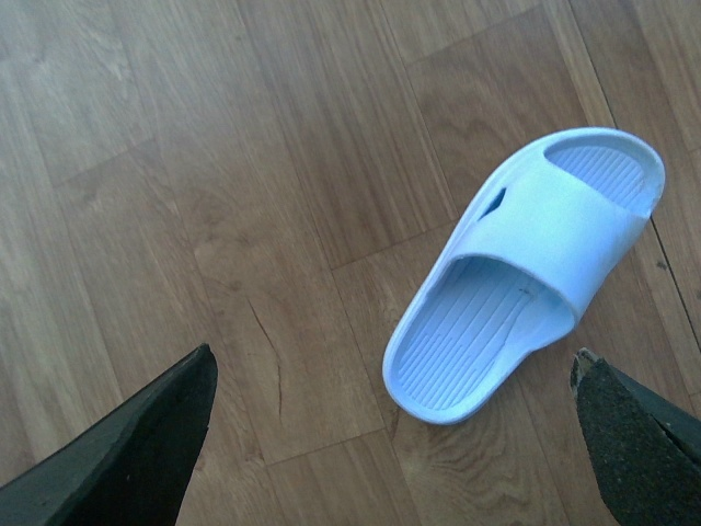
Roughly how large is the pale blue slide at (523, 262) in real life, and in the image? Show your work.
Actual span ≈ 23.3 cm
Endpoints: (415, 416), (617, 131)
Apparent span = √((617 − 415)² + (416 − 131)²) = 349 px
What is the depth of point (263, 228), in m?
0.35
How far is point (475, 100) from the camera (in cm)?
32.0
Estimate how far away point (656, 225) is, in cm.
30.1
